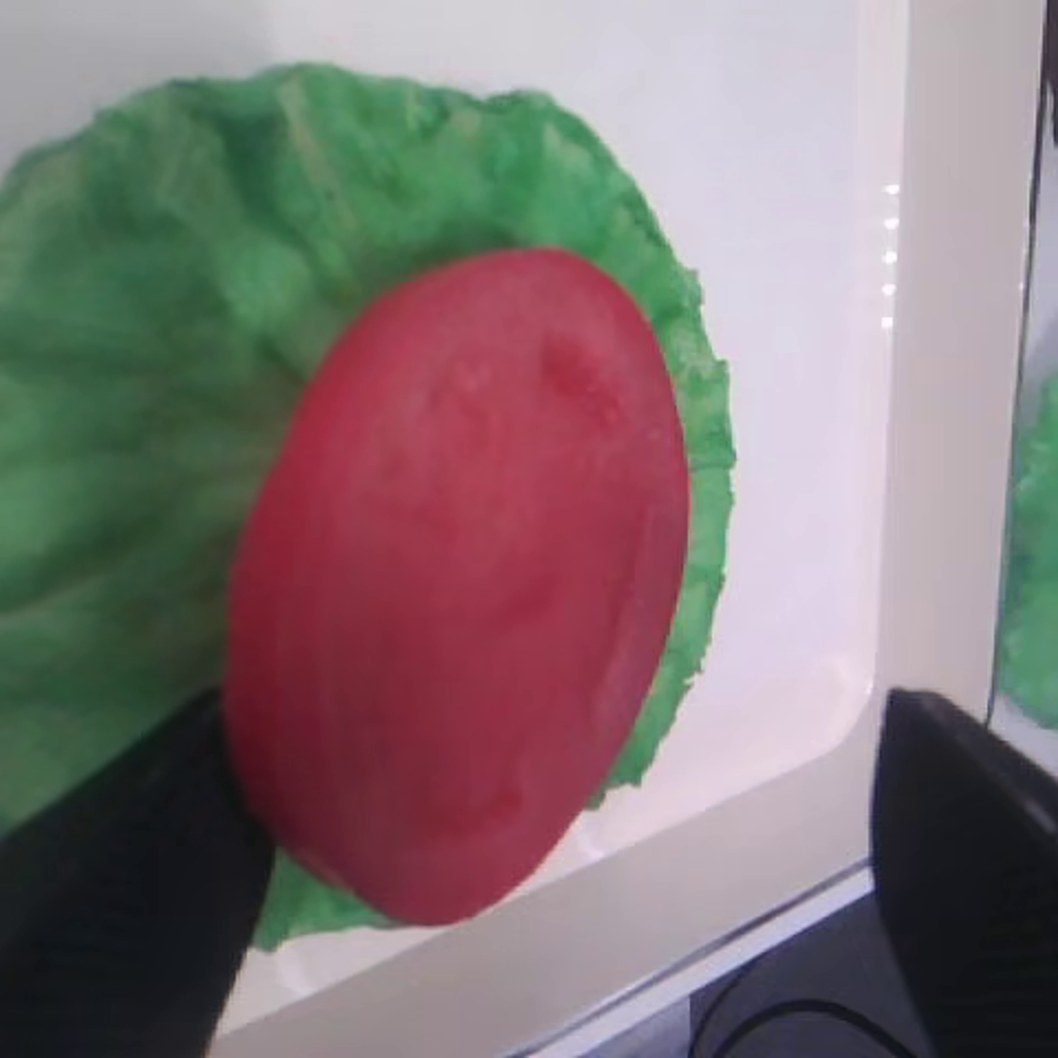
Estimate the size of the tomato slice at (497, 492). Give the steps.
Physical span ≈ 7.4 cm
Opposite edges: (327, 878), (596, 269)
Span in the image = sqrt((596 - 327)^2 + (878 - 269)^2) = 666 px
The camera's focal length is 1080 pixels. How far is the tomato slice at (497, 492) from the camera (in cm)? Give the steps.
Depth = focal length * physical span / span in the image = 1080 * 7.4 / 666 = 12.0 cm
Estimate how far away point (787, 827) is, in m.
0.230
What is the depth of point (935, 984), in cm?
10.3
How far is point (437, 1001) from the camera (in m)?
0.186
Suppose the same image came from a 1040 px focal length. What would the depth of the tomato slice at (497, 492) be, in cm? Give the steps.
Depth = focal length * physical span / span in the image = 1040 * 7.4 / 666 = 11.6 cm
